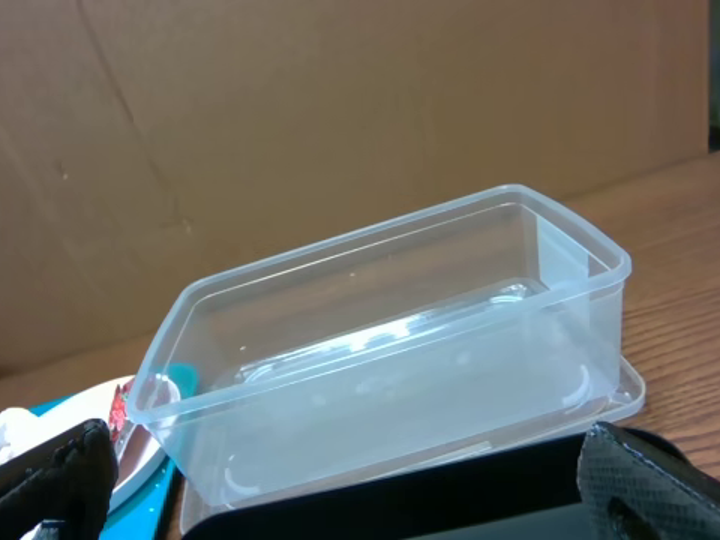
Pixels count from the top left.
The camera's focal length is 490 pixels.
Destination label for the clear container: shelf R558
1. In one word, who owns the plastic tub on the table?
Unknown
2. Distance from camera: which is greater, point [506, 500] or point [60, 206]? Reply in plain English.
That's point [60, 206].
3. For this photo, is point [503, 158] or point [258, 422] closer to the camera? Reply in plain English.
Pretty sure it's point [258, 422].
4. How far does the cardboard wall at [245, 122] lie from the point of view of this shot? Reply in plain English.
About 54.8 centimeters.
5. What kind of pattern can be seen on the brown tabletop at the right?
Wood grain lines
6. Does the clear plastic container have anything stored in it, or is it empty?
The clear plastic container looks empty.
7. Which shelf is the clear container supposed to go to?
The clear container should go to shelf R558.
